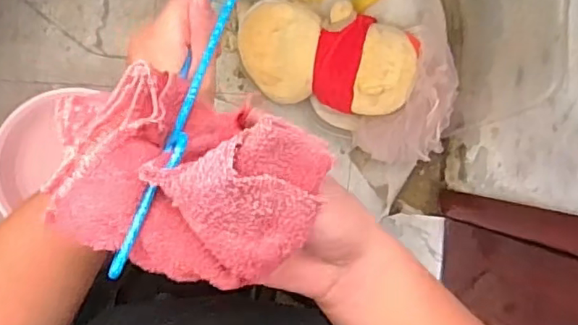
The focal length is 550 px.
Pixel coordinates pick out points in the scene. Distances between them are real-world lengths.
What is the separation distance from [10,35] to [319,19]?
2.395ft

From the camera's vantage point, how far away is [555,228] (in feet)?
4.167

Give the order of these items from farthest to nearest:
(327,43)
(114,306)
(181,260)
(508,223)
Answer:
(508,223), (327,43), (114,306), (181,260)

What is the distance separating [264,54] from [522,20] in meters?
0.553

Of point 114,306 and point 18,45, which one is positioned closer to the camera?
point 114,306

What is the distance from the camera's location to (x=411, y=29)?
49.61 inches

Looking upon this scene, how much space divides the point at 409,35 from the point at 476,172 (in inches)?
15.33

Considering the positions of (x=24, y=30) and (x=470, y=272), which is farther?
(x=470, y=272)

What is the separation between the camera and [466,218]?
4.907 ft

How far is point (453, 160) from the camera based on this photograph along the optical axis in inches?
58.40

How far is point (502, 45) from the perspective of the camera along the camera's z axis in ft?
4.057

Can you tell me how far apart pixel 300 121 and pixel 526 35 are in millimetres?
572

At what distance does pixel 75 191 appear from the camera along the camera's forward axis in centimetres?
24.4

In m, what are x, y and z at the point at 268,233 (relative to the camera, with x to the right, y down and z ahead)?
(-0.010, 0.032, 0.254)

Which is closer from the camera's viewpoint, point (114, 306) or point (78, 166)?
point (78, 166)

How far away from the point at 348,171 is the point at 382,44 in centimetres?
40.0

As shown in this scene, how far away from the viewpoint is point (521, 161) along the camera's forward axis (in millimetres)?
1206

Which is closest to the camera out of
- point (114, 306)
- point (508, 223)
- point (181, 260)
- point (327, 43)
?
point (181, 260)

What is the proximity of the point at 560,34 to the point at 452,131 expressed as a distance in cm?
41.1

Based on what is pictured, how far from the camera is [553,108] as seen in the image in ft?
3.603

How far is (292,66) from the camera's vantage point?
4.149 feet

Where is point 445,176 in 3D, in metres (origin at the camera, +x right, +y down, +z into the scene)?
(0.419, 0.036, 1.509)

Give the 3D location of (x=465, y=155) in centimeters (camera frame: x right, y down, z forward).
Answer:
(44.7, -1.7, 142.3)
